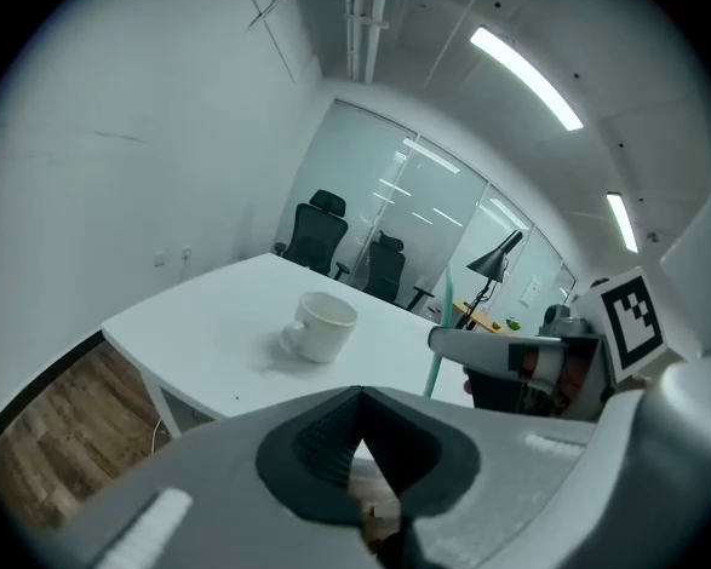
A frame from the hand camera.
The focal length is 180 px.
From where this photo was taken, how far away is the spot at pixel (309, 388), in centimetres? Answer: 22.2cm
What distance is the spot at pixel (396, 128) from the camera at, in centimetres? Answer: 175.8cm
camera to the spot at pixel (519, 375) longer than camera to the spot at pixel (491, 306)? (Y/N) Answer: N
What distance is there between the spot at pixel (396, 128) and the spot at pixel (241, 271), in centimetres? Answer: 235.0cm
Say whether the spot at pixel (488, 207) sits closer to the lens than the spot at pixel (241, 271) does. (Y/N) Answer: N
